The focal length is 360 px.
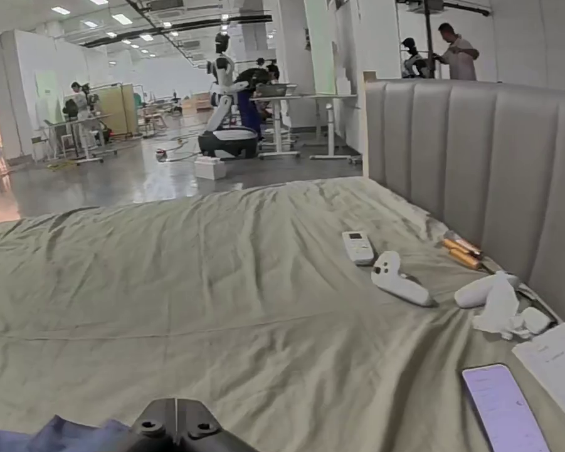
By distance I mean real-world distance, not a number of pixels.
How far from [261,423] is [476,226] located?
2.083 feet

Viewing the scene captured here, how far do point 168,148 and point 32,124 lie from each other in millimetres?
3150

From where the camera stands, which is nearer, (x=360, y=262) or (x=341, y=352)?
(x=341, y=352)

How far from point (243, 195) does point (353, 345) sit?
0.768 m

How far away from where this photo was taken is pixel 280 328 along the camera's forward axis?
0.529 m

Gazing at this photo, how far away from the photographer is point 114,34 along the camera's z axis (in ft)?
21.390

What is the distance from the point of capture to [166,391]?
1.307 feet

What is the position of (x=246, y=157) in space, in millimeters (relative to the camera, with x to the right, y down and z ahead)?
(-410, -834, 4264)

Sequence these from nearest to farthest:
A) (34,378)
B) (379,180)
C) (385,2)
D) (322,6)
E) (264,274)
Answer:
(34,378) → (264,274) → (379,180) → (385,2) → (322,6)

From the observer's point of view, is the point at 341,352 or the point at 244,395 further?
the point at 341,352

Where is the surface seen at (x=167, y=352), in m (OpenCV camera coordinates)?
(-0.160, 0.182, 0.469)

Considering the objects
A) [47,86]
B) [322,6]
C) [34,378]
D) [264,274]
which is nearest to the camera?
[34,378]

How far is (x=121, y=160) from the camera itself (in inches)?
199.74

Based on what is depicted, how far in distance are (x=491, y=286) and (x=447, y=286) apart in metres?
0.091

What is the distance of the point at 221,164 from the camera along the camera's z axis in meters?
3.428

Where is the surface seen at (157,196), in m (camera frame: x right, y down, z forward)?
(-1.133, -0.282, 3.119)

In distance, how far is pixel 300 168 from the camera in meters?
3.685

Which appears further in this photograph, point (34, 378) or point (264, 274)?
point (264, 274)

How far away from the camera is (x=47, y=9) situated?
225.65 inches

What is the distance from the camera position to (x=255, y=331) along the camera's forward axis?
0.520 meters

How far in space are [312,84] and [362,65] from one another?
2538 mm

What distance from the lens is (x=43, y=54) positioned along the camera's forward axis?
19.357 feet

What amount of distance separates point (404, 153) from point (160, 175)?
337.7cm
